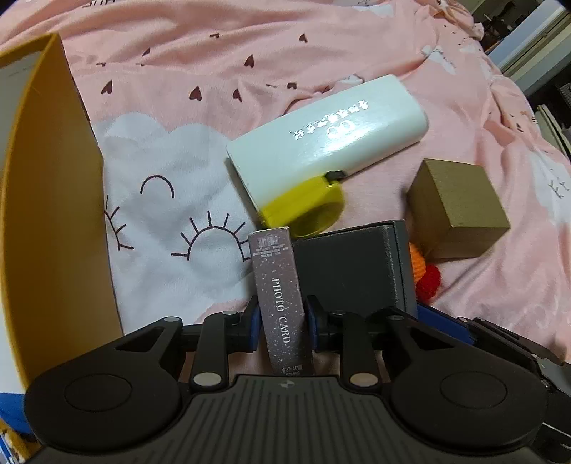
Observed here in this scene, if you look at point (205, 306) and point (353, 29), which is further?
point (353, 29)

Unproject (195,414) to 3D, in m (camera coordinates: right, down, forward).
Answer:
(-0.023, 0.039, 0.047)

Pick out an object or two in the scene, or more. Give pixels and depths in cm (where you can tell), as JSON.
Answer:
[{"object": "pink blanket", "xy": [178, 71], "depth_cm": 17.2}, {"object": "open yellow box", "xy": [53, 214]}, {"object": "yellow tape measure", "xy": [307, 207], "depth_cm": 17.1}, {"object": "long white case", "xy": [328, 142], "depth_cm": 18.4}, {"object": "gold cube box", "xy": [456, 210], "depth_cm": 15.5}]

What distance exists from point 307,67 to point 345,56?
6.1 centimetres

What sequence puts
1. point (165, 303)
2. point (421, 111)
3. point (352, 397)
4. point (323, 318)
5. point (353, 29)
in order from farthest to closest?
point (353, 29)
point (421, 111)
point (165, 303)
point (323, 318)
point (352, 397)

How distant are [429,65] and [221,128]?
40.6 cm

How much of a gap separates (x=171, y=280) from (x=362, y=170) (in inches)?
6.37

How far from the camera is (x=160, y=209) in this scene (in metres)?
0.16

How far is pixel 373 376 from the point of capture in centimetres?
6.2

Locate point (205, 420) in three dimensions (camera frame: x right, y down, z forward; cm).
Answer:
(-2.0, 3.9, 4.6)

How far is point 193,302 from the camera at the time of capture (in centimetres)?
15.7

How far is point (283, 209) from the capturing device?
0.17 meters

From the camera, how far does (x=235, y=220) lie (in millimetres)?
176

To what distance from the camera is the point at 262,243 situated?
130mm

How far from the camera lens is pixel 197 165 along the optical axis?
16.8 centimetres

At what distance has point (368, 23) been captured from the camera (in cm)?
31.4

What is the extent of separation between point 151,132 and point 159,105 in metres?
0.02

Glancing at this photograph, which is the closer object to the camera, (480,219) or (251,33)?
(480,219)
